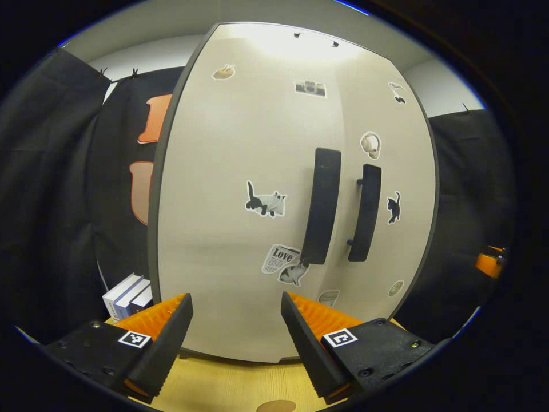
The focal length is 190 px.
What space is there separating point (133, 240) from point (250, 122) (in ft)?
2.534

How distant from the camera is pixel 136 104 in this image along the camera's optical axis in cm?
58.6

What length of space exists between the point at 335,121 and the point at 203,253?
29.9 cm

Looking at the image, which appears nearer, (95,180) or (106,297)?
(106,297)

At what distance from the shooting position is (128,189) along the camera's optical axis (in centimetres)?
60.0

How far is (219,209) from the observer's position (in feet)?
0.760

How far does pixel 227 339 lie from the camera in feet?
0.831

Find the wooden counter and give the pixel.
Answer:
[227, 383]

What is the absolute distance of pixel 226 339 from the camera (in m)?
0.253

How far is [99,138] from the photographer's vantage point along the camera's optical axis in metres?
0.520

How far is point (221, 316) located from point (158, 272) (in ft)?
0.450

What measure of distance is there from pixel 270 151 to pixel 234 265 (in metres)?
0.185

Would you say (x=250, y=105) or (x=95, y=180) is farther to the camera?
(x=95, y=180)

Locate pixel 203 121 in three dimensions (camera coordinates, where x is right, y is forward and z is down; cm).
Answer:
(-9.5, 22.0, -13.8)

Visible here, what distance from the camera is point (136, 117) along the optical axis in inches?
23.08

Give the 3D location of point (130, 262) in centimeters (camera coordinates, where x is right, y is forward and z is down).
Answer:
(-66.1, 62.3, 30.8)

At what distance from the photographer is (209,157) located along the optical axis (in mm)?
225

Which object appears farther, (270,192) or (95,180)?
(95,180)
